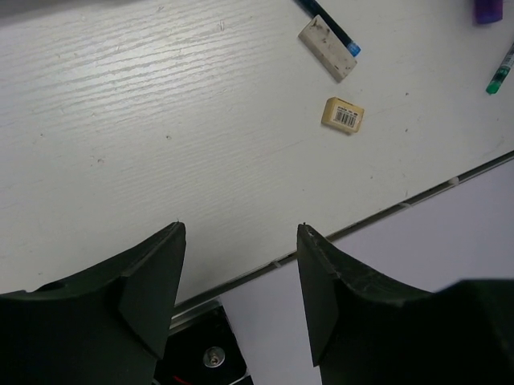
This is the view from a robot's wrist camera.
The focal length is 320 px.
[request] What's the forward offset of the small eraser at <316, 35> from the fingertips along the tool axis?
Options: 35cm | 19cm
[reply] 19cm
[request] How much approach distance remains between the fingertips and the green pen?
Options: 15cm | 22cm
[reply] 22cm
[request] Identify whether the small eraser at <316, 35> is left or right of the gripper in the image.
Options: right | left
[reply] right
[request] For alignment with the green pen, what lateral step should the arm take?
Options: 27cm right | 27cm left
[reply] 27cm right
